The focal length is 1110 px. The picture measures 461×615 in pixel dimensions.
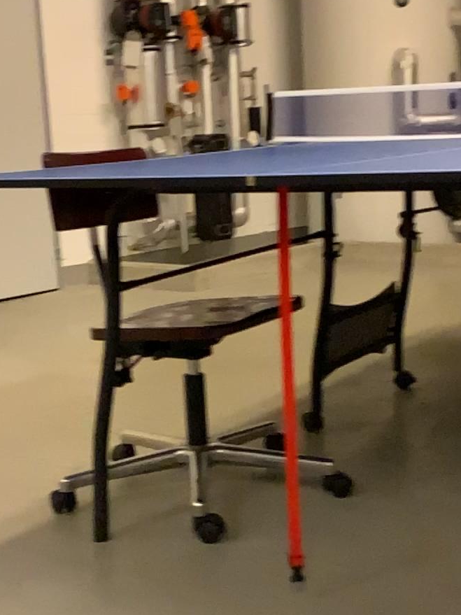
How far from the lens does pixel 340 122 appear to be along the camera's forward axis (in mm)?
3245

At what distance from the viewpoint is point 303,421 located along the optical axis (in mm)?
2977

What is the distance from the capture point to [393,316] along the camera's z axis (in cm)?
318

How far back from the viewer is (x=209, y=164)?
1.75 m

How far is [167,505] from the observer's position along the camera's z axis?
2.46m

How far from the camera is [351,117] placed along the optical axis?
3.28m

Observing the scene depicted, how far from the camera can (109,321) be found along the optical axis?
2.47 meters

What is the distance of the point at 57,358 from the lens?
13.2 feet
